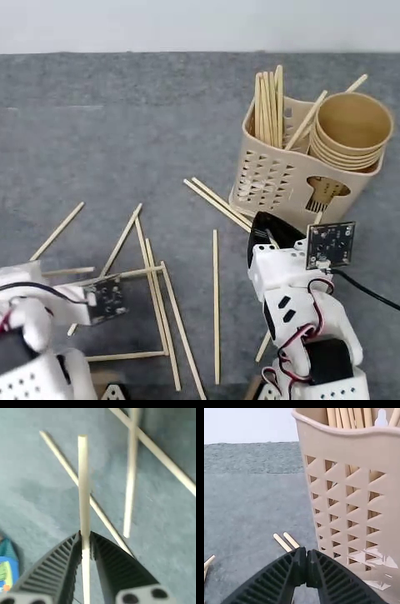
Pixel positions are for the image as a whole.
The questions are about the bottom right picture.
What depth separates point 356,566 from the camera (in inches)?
7.95

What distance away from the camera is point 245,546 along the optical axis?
0.295m

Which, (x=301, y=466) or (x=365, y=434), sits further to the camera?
(x=301, y=466)

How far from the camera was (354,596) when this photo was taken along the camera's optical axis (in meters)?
0.088

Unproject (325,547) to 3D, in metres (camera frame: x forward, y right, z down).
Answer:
(0.211, 0.021, 0.037)

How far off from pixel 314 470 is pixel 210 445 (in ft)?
1.406

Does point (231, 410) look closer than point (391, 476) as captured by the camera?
No

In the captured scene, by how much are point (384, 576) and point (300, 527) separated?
13.5 cm

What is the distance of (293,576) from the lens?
111 millimetres

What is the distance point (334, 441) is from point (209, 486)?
1.056ft

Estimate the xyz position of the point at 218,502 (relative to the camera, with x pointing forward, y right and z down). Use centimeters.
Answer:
(37.0, -12.2, -0.5)

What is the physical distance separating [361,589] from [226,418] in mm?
480

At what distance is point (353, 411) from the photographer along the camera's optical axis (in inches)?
6.60

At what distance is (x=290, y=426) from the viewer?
466mm

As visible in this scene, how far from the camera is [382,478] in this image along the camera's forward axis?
12.9 cm

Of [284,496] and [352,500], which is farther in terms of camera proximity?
[284,496]

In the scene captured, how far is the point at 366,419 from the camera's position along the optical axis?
6.76 inches
